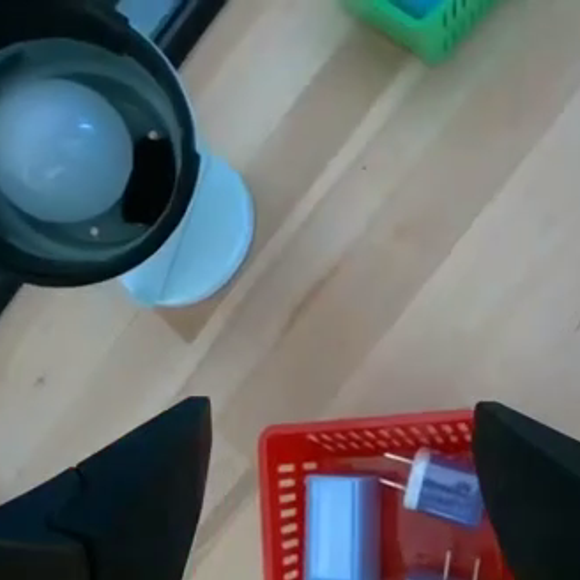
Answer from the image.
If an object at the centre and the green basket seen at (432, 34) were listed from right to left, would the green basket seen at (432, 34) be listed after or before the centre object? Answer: Before
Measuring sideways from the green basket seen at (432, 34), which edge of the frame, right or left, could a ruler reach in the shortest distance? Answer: Right
